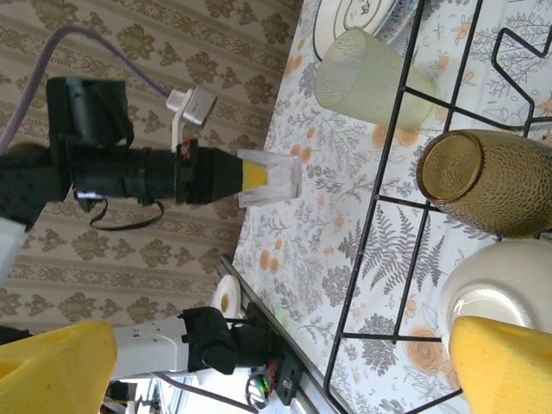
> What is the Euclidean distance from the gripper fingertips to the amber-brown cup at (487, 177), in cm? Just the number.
16.9
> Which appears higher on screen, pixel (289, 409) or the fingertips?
the fingertips
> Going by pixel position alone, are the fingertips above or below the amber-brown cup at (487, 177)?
below
